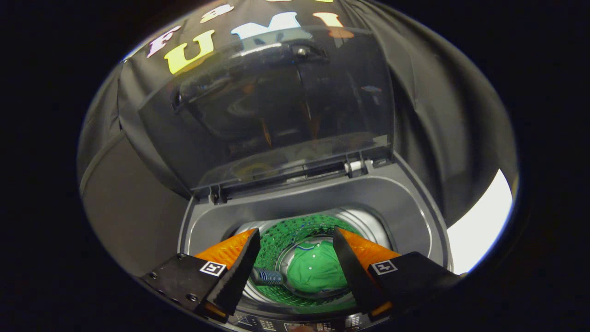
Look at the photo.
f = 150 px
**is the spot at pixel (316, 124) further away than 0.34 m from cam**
no

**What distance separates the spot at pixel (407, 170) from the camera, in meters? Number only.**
0.165

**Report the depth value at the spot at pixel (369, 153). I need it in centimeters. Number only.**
19.7

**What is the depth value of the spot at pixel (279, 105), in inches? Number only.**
5.9

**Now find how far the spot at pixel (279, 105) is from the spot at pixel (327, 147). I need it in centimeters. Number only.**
8.6

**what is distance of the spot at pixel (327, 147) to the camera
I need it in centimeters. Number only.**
19.2

